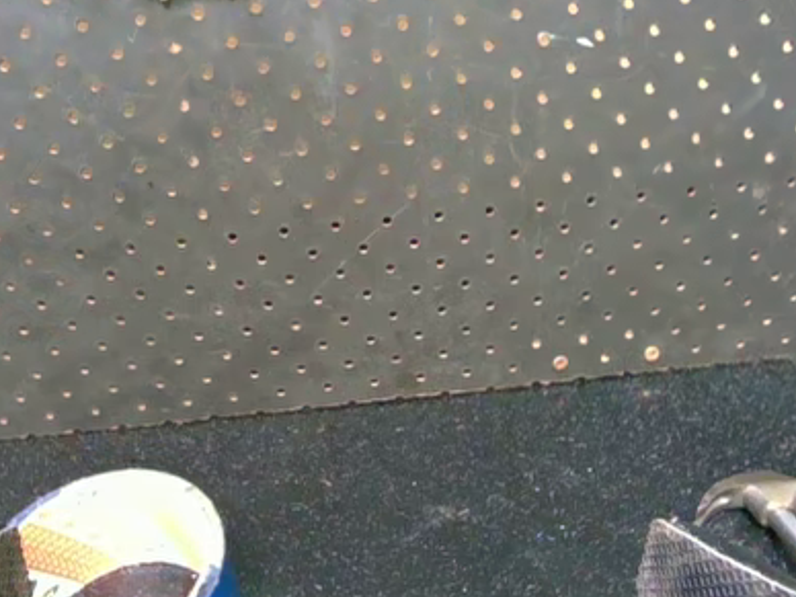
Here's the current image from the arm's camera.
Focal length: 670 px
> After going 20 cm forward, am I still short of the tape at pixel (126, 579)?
nope
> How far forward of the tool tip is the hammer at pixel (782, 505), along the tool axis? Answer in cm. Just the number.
13.5
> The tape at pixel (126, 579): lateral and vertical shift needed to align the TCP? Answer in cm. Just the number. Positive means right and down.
(-9.2, 15.8)
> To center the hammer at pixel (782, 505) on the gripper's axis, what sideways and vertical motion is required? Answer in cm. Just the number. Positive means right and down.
(18.0, 12.0)
